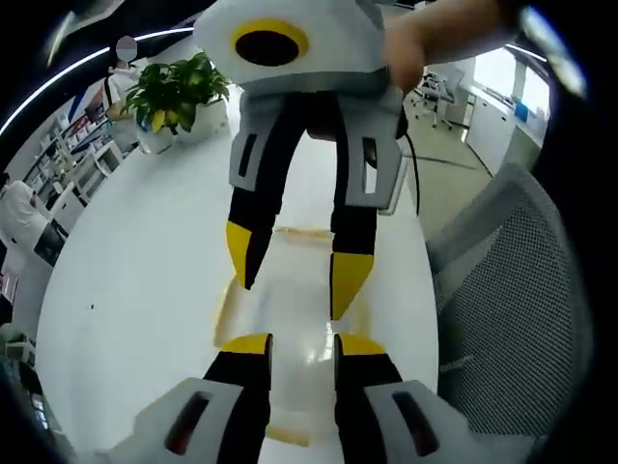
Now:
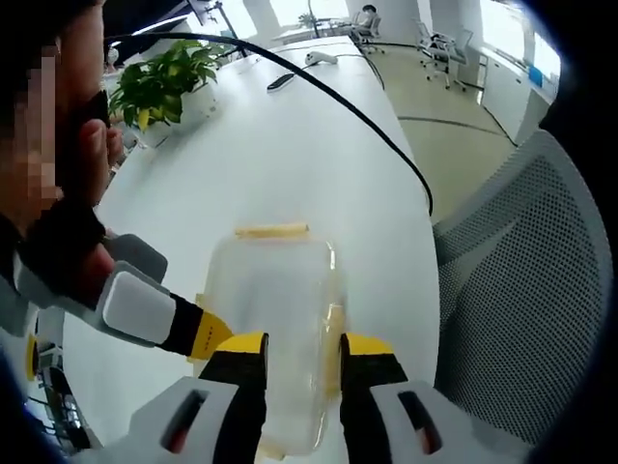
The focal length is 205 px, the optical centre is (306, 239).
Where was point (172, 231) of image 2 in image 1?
[179, 233]
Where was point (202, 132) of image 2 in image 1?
[209, 146]
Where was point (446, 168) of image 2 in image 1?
[428, 203]
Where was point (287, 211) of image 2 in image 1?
[301, 223]
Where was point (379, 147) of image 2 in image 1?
hidden
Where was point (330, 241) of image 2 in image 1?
hidden
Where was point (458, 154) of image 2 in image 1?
[439, 189]
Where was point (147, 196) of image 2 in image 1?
[149, 198]
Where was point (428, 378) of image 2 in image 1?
[432, 364]
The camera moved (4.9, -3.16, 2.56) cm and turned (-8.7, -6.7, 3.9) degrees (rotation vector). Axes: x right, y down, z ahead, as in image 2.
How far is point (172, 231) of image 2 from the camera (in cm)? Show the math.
Same point in image 1: (179, 233)
Lens distortion: too large to triangulate
Depth by eye ≈ 30.6 cm
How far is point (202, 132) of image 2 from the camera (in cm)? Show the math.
Same point in image 1: (209, 146)
Lens distortion: too large to triangulate
Depth by eye ≈ 46.5 cm
